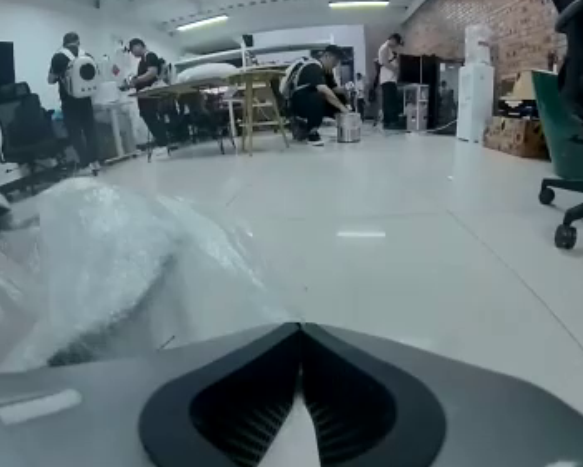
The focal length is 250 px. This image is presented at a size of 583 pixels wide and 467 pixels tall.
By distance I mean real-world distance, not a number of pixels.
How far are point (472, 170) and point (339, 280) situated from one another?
4.066 ft

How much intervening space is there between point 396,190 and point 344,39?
17.394 ft

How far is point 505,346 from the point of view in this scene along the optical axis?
294mm

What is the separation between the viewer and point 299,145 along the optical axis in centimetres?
250.7

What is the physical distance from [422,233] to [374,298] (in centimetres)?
30.7

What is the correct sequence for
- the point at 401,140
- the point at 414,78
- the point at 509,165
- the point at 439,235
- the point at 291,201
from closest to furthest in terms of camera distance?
the point at 439,235
the point at 291,201
the point at 509,165
the point at 401,140
the point at 414,78

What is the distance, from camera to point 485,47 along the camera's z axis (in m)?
1.735

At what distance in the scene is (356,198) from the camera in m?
0.932

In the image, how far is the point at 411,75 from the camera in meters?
3.215

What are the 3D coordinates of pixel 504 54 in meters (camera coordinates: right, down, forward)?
(2.206, -1.815, 1.702)

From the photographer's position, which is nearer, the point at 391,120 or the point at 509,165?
the point at 509,165

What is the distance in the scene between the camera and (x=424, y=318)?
38.3 centimetres

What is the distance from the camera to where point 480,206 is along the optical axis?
0.750 meters

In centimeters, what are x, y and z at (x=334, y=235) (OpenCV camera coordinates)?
(11.9, 0.5, 68.8)

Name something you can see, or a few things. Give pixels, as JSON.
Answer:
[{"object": "crumpled bag", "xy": [98, 250]}]

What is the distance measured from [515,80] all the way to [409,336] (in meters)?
2.358

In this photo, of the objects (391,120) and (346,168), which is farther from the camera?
(391,120)

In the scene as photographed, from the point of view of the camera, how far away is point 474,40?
1.763 metres
